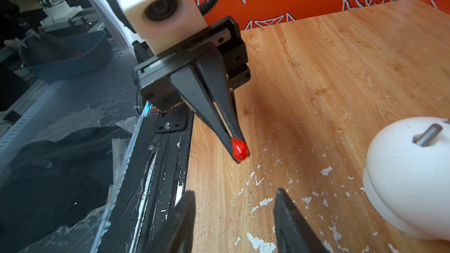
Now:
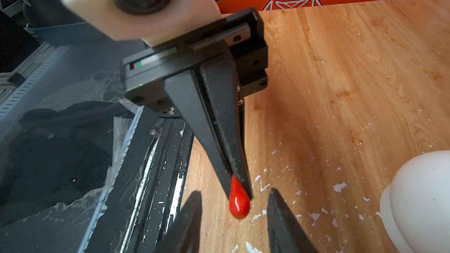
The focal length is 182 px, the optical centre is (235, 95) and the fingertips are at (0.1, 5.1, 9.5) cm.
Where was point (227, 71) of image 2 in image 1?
[217, 61]
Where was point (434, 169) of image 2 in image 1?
[393, 134]
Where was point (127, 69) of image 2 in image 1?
[139, 73]
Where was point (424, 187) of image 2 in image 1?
[387, 150]
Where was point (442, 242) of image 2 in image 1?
[406, 192]
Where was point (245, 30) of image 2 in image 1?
[226, 33]
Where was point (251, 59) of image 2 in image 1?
[234, 55]
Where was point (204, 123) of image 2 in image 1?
[205, 101]
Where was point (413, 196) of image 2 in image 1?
[381, 160]
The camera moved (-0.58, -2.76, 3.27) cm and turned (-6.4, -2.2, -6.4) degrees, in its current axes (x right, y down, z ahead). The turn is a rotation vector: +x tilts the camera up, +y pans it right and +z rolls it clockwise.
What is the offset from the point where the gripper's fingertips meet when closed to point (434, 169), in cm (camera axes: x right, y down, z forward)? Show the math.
In image 1: (393, 134)
Lens distortion: small
Without the rotation = (393, 134) rotated by (6.4, 2.2, 6.4) degrees = (397, 132)
Disparity in x = 397 − 434 = -37 px
Pixels from centre = 397 − 235 = 162 px
Depth = (focal length × move right − pixels from centre × move ahead) / disparity = (182 × (-0.58) − 162 × 3.27) / (-37) = (-105.56 − 529.74) / (-37) = -635.3 / (-37) = 17.2 cm
Right of the camera ≈ 18.9 cm
Down from the camera ≈ 6.5 cm
From the fingertips = (right, down, depth) − fingertips = (18.9, 6.5, 17.2) − (0.1, 5.1, 9.5) = (18.8, 1.4, 7.7) cm
Between the fingers? no
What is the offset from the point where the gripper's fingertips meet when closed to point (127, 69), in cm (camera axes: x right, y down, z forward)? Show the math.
In image 1: (139, 73)
Lens distortion: small
Without the rotation = (139, 73) rotated by (6.4, 2.2, 6.4) degrees = (150, 42)
Disparity in y = 42 − 69 = -27 px
Pixels from centre = 42 − 95 = -53 px
Depth = (focal length × move down − pixels from centre × move ahead) / disparity = (182 × (-2.76) − (-53) × 3.27) / (-27) = (-502.32 − (-173.31)) / (-27) = -329.01 / (-27) = 12.2 cm
Right of the camera = (x − centre x) × depth / focal length = (127 − 235) × 12.2 / 182 = -7.2 cm
Down from the camera = (y − centre y) × depth / focal length = (69 − 95) × 12.2 / 182 = -1.7 cm
From the fingertips = (right, down, depth) − fingertips = (-7.2, -1.7, 12.2) − (0.1, 5.1, 9.5) = (-7.3, -6.8, 2.7) cm
Between the fingers? no
